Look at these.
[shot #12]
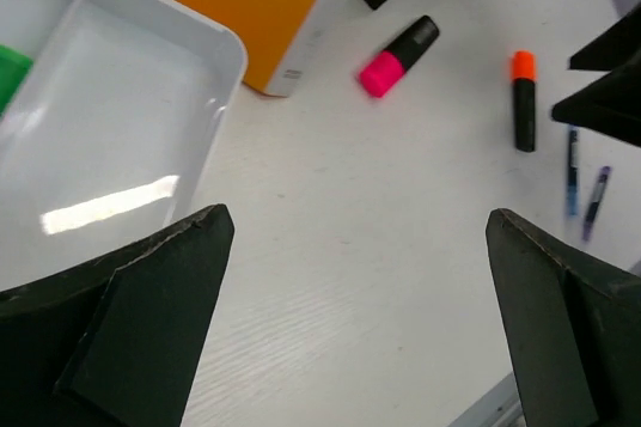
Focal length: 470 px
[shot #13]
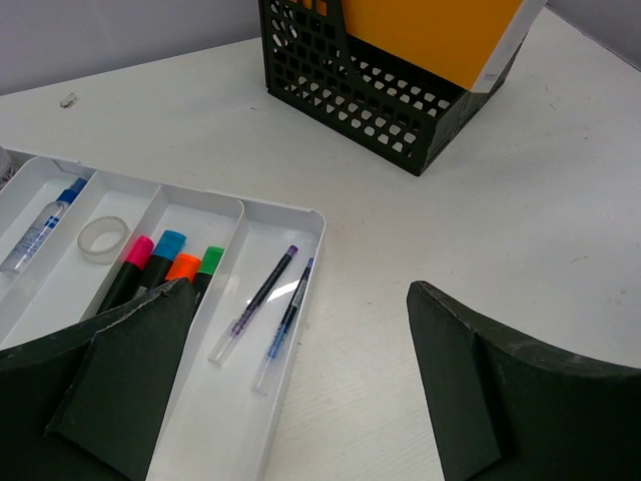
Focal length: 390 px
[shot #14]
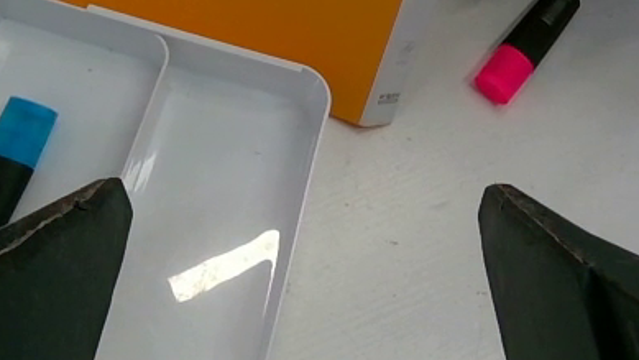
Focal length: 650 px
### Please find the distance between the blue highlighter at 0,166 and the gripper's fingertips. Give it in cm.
22.6 cm

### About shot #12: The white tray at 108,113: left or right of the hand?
left

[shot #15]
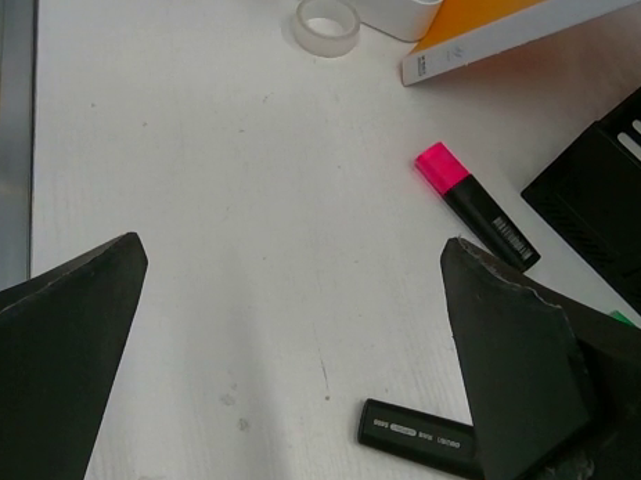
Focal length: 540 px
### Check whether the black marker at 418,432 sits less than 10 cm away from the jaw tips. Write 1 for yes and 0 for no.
0

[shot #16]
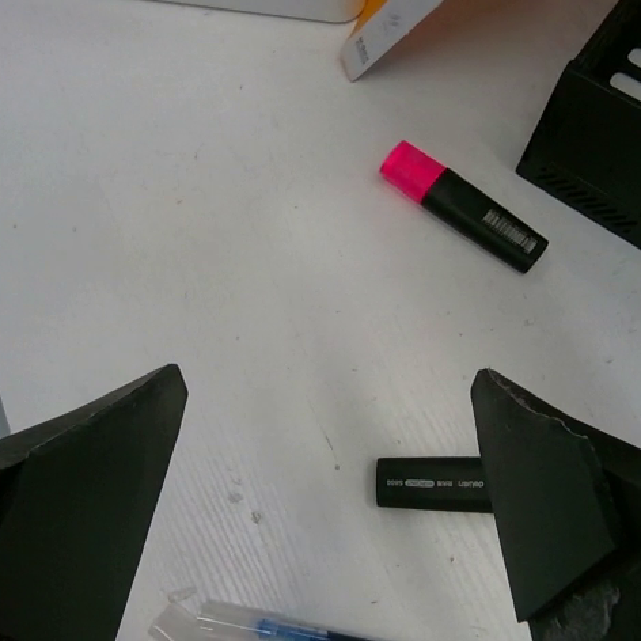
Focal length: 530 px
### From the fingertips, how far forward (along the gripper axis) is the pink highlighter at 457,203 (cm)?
16.2 cm

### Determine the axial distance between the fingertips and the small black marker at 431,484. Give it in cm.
2.2 cm

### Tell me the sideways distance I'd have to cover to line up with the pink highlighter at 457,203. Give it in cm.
right: 6.7 cm

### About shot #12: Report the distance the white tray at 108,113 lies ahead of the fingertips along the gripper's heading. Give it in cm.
10.6 cm

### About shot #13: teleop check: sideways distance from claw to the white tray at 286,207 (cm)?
left: 2.4 cm

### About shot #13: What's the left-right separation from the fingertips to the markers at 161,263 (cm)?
left: 14.8 cm

